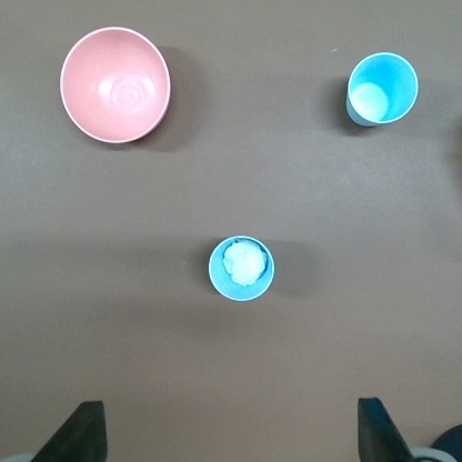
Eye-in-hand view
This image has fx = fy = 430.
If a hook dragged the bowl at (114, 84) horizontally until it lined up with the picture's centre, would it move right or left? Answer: right
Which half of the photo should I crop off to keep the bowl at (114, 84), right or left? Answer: right
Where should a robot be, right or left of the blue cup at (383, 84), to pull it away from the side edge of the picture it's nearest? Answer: left
